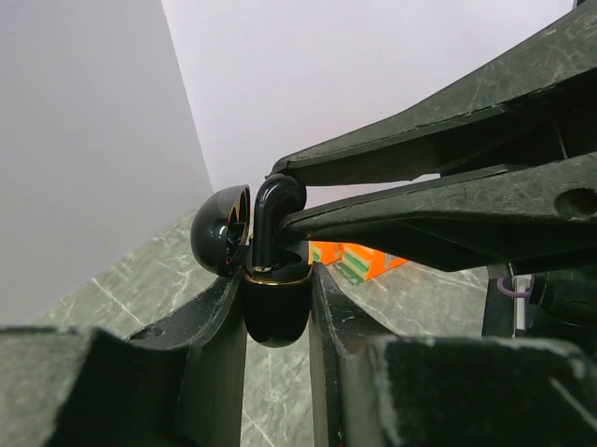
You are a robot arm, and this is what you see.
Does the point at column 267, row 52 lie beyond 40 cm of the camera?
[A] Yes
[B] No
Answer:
A
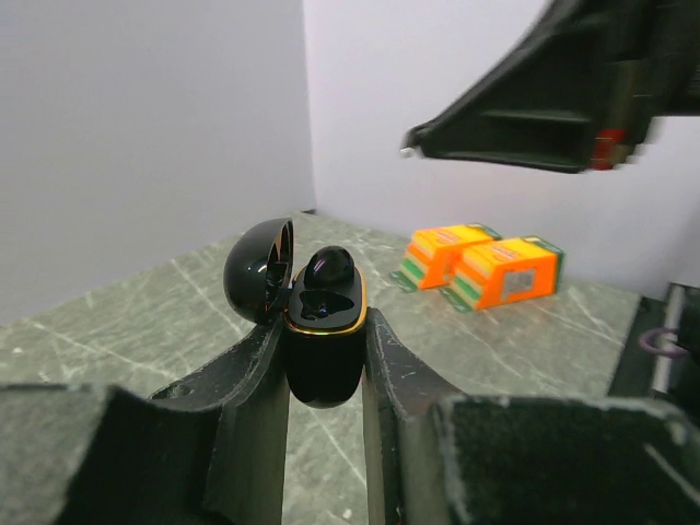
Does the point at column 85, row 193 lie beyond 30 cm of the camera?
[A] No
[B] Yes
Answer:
B
